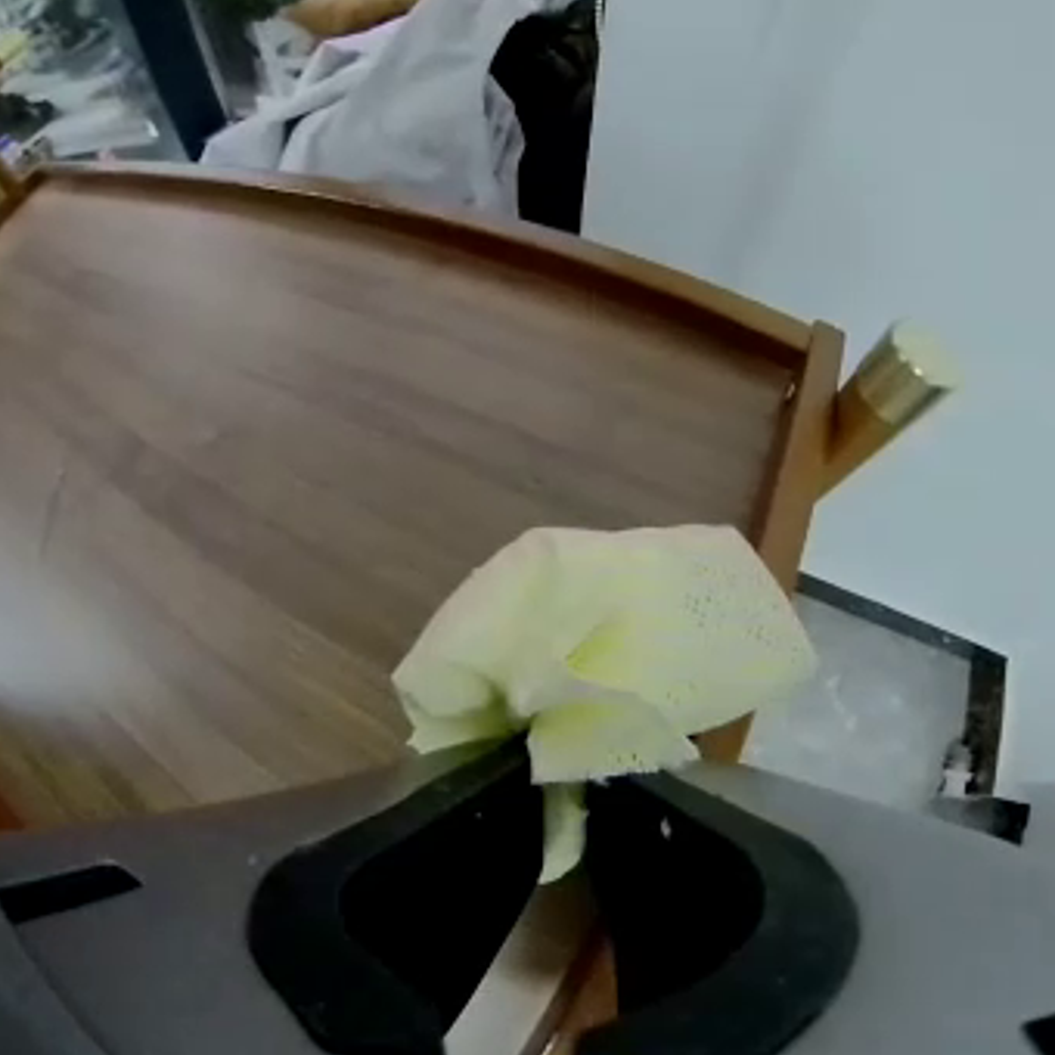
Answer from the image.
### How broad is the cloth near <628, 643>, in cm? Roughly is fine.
Around 5 cm across.

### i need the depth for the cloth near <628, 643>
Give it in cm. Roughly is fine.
Around 10 cm.

